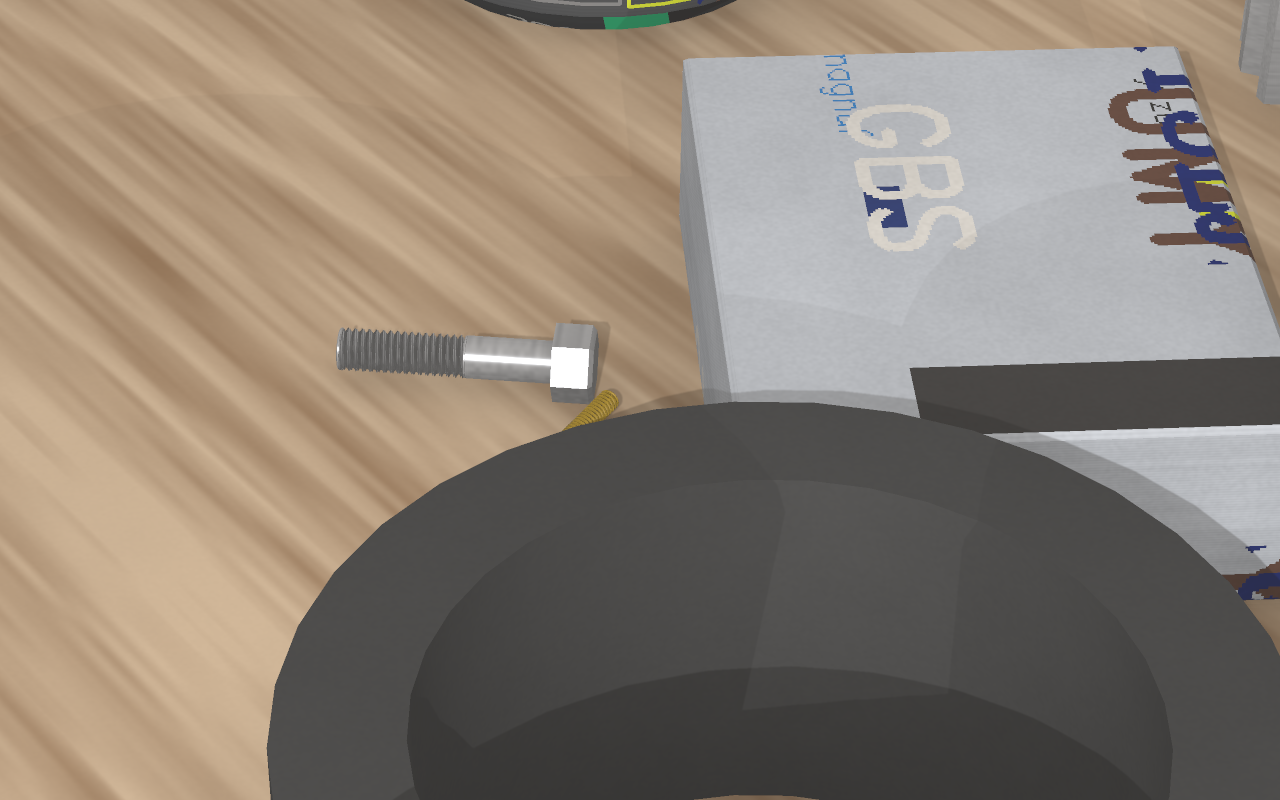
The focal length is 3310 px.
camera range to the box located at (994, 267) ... 425 mm
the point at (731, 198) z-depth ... 436 mm
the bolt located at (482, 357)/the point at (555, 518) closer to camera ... the point at (555, 518)
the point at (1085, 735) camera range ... 356 mm
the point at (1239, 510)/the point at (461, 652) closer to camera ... the point at (461, 652)
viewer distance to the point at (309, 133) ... 498 mm
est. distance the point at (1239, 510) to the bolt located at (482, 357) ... 104 mm
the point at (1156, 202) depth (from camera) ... 437 mm
